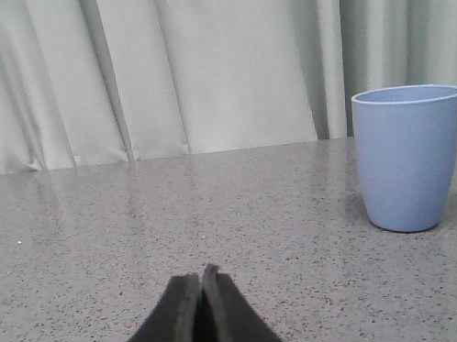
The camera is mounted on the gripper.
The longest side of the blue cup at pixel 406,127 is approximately 12.1 centimetres.
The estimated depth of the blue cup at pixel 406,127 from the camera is 31.8 centimetres.
